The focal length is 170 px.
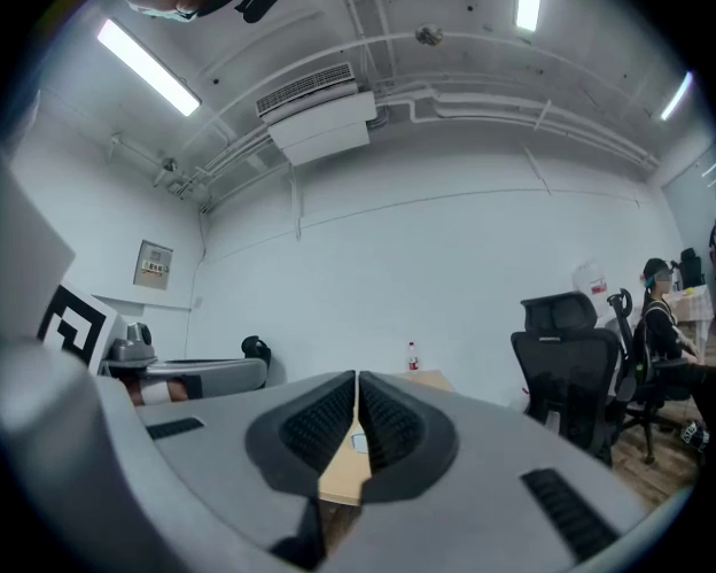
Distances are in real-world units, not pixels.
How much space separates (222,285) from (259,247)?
729 mm

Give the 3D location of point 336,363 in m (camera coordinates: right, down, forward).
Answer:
(-0.171, 0.616, 1.314)

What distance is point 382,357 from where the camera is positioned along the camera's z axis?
123.1 cm

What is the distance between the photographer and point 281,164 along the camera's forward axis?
1745 mm

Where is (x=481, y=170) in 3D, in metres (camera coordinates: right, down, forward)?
(1.207, -1.136, 1.282)

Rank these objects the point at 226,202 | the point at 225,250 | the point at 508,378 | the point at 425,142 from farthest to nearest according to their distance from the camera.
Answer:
the point at 226,202 → the point at 225,250 → the point at 425,142 → the point at 508,378

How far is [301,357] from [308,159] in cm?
196.3

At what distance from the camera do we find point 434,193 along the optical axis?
136.2 centimetres

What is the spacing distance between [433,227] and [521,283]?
0.844m

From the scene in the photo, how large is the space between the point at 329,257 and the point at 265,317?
2.826 ft

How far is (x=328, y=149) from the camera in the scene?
1471 millimetres

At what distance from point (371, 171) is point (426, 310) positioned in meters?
1.451

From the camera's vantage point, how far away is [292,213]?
1715mm

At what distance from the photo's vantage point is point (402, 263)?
1.323m

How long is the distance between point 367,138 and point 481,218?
1.309 meters

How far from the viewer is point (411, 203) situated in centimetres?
139.7

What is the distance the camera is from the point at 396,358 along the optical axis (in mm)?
1204

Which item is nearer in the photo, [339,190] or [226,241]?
[339,190]

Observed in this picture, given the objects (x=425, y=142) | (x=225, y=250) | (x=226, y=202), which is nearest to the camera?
(x=425, y=142)

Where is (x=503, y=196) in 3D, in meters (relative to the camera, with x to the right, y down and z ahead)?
(1.324, -0.816, 1.189)

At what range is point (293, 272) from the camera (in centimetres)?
156.4

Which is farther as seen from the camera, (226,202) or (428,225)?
(226,202)

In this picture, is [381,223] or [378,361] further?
[381,223]
